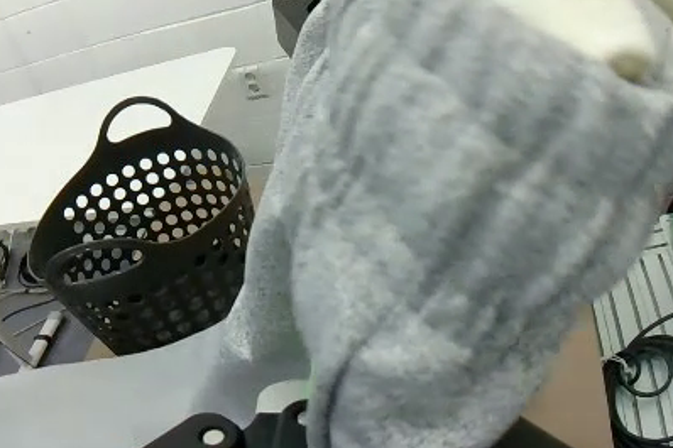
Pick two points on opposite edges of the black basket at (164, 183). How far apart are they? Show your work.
True size ≈ 23.7 cm
Opposite edges: (92, 332), (217, 135)
Size in the image = √((217 - 92)² + (332 - 135)²) = 233 px
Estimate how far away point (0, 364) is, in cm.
201.5
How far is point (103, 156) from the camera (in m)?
0.689
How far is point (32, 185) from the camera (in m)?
1.175
